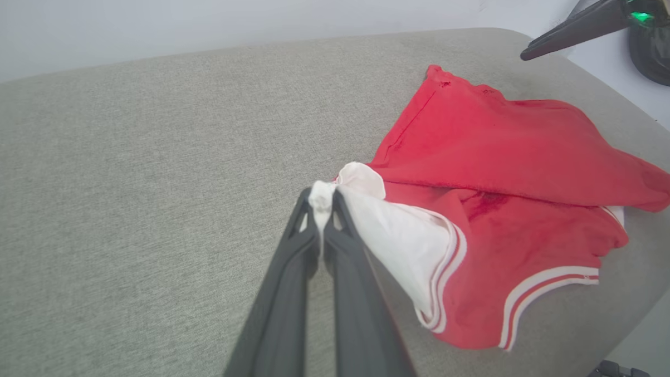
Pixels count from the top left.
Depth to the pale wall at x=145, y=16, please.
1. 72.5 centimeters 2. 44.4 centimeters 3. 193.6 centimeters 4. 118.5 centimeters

2. 44.4 centimeters

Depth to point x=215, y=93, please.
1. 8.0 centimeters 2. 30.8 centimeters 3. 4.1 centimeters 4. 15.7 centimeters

2. 30.8 centimeters

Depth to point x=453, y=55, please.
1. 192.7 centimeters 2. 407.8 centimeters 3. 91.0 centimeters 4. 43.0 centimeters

4. 43.0 centimeters

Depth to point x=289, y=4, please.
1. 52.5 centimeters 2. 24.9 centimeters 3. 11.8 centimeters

1. 52.5 centimeters

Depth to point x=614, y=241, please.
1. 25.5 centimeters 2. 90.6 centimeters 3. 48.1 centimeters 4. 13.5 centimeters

1. 25.5 centimeters

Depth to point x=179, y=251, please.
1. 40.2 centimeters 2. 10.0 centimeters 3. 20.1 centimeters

3. 20.1 centimeters

